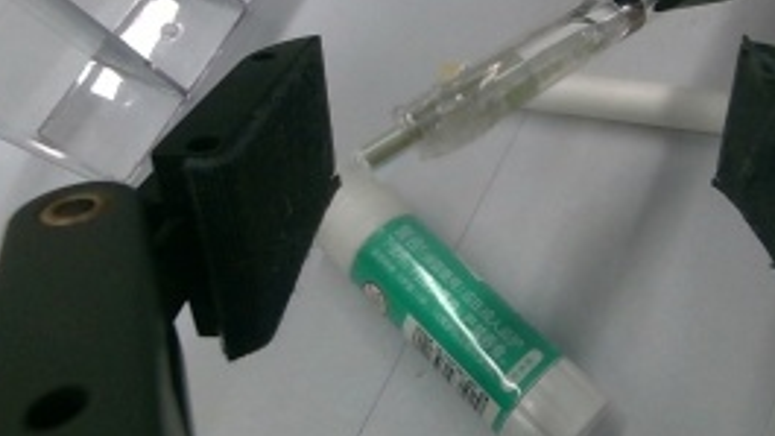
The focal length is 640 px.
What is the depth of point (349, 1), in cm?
24.1
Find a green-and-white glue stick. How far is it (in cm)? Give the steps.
Position in the image: (522, 384)
Endpoints: (420, 350), (486, 284)
Size in the image = √((486 − 420)² + (350 − 284)²) = 93 px
True size ≈ 2.3 cm
Depth = focal length × true size / size in the image = 640 × 2.3 / 93 = 15.8 cm
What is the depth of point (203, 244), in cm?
7.9
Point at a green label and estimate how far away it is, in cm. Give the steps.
Position in the image: (486, 352)
Endpoints: (372, 236), (525, 389)
Size in the image = √((525 − 372)² + (389 − 236)²) = 216 px
True size ≈ 5.5 cm
Depth = focal length × true size / size in the image = 640 × 5.5 / 216 = 16.3 cm
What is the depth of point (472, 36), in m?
0.22
